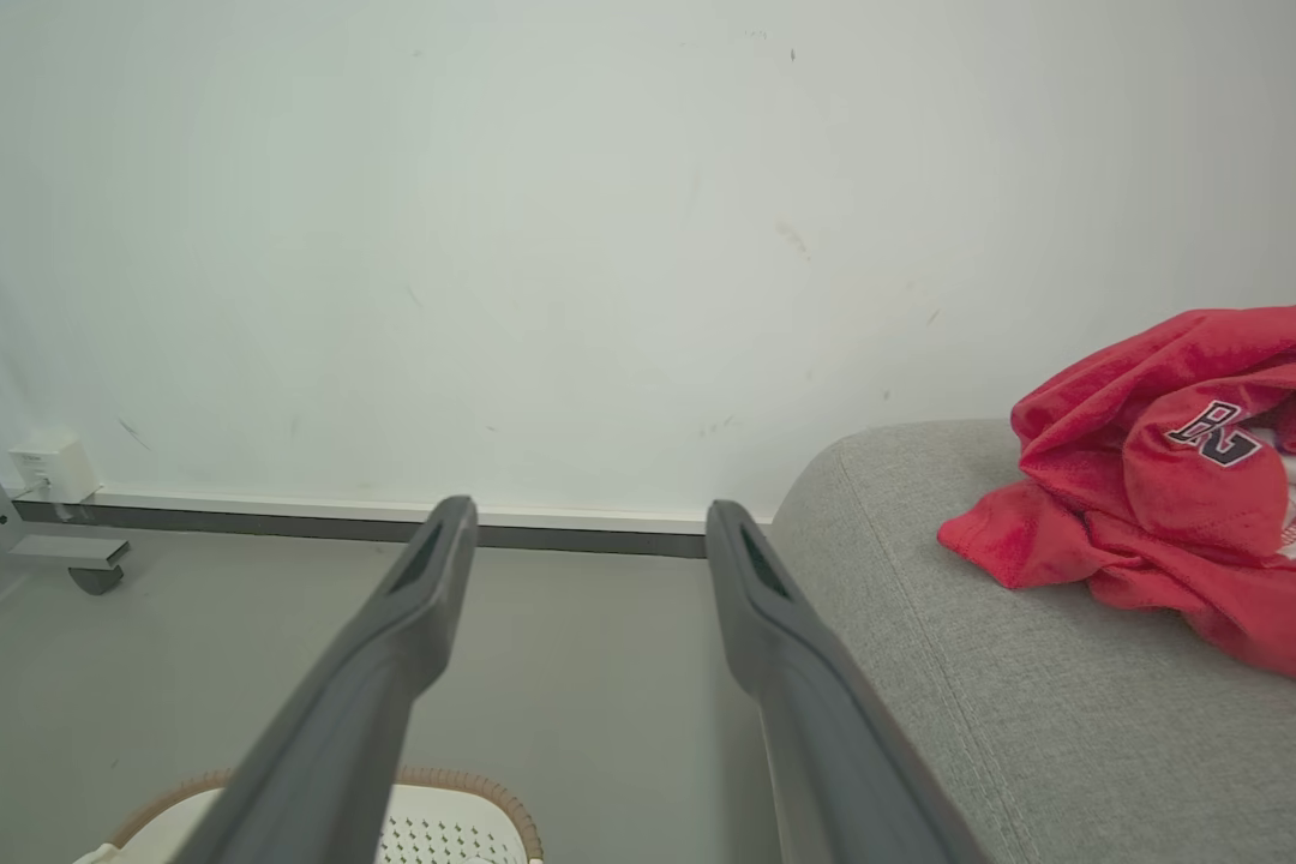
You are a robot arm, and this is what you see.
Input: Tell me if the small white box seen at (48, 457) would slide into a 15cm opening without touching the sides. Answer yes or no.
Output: Yes.
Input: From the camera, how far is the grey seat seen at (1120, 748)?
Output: 21.3cm.
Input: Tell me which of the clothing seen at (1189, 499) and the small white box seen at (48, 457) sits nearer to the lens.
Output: The clothing.
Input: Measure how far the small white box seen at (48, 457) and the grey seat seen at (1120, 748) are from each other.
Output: 117.6cm.
